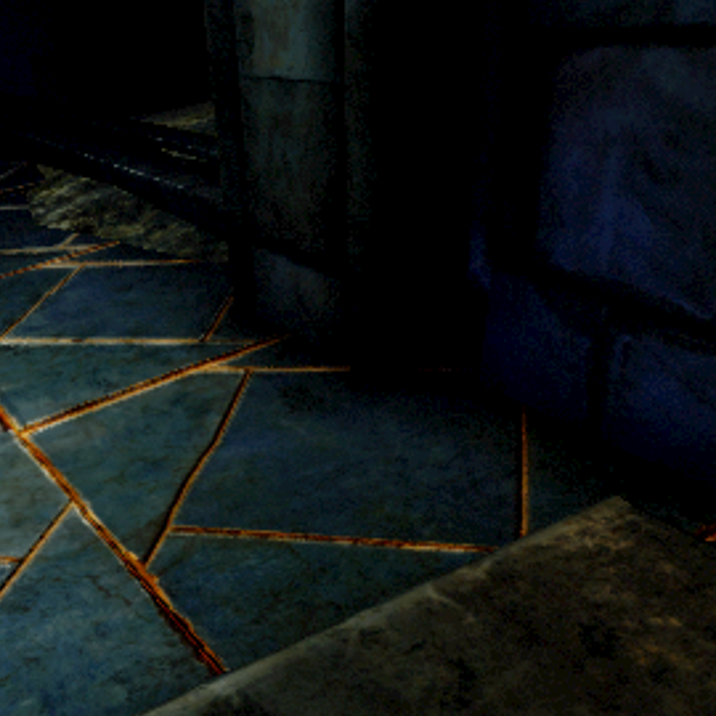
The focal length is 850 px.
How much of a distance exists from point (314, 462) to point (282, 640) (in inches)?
19.3

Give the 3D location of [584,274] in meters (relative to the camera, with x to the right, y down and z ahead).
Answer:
(0.35, -0.12, 1.57)

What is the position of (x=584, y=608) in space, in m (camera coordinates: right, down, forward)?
(0.23, 0.27, 0.93)

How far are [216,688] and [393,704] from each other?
0.18 meters

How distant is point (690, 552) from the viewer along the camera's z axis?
1.02 metres

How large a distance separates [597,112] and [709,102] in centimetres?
18

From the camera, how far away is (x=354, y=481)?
4.97ft

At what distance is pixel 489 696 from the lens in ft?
2.66

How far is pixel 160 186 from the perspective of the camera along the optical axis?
308 cm

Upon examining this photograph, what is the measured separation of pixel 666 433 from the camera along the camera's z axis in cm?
151

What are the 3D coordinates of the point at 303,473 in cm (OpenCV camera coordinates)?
(-10, 21, 155)

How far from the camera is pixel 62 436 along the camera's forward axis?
1.72 metres

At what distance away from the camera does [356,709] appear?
0.79 metres

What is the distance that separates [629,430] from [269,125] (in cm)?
100

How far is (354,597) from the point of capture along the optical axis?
47.8 inches

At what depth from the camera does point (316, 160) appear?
1.88 metres

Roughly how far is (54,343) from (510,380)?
1146 mm
